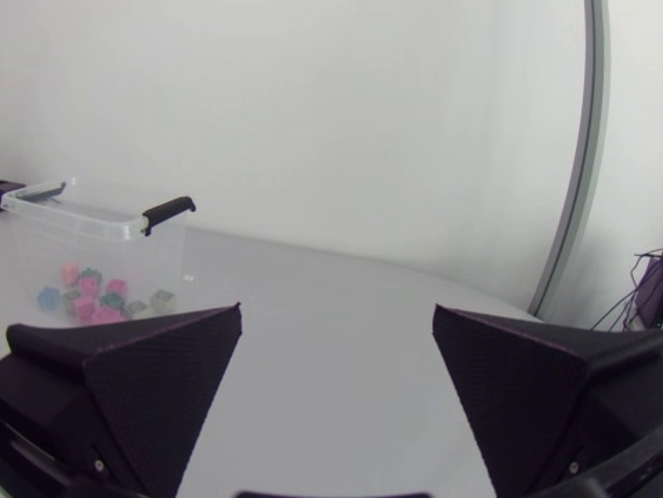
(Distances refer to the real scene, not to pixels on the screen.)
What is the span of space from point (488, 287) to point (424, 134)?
0.492 meters

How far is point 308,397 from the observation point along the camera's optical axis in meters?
0.339

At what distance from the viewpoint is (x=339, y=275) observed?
2.237 feet

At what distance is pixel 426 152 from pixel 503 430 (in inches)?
29.88

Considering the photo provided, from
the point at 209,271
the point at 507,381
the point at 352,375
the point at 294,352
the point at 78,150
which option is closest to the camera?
the point at 507,381

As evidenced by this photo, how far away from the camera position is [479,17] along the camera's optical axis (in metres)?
0.605

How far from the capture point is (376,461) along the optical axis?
26.2cm

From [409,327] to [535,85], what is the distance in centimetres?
75.4

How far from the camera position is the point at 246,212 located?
78.8cm

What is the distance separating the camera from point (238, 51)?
64.9 cm

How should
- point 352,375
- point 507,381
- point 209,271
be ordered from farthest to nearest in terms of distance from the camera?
point 209,271
point 352,375
point 507,381

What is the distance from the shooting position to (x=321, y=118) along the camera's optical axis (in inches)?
28.02

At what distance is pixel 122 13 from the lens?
576 millimetres

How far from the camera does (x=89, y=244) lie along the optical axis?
0.260 m

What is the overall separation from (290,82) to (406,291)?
55.9 cm

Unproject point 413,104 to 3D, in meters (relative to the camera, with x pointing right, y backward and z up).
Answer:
(0.202, -0.698, 0.355)

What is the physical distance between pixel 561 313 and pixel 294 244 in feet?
3.207

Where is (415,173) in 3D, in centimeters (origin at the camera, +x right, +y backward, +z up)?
(21.0, -75.7, 18.9)

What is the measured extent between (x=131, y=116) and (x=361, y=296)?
2.535 ft

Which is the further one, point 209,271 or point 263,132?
point 263,132

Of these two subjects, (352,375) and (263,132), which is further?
(263,132)

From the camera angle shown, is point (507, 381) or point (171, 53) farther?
point (171, 53)

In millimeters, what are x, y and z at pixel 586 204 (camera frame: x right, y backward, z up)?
(553, -512, 90)
